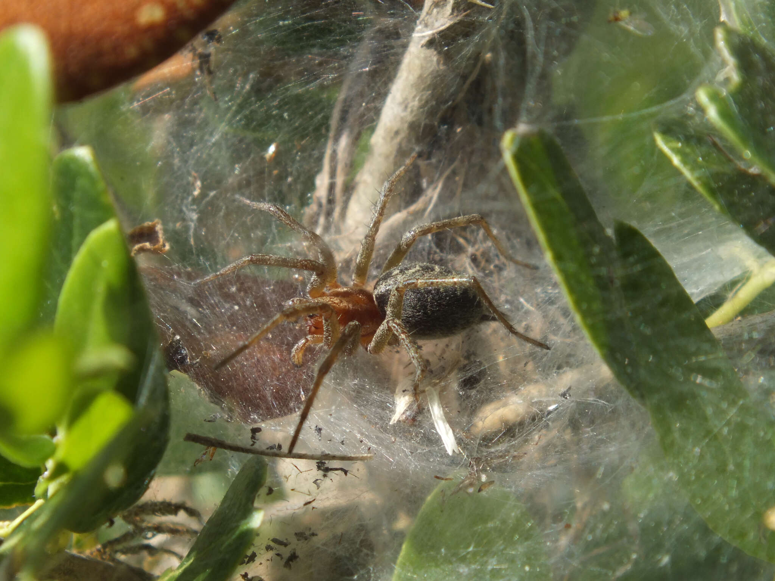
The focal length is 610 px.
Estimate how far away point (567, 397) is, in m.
0.058
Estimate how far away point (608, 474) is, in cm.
5.1
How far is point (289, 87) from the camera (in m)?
0.071
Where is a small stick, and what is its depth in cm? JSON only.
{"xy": [270, 452], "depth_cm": 5.2}
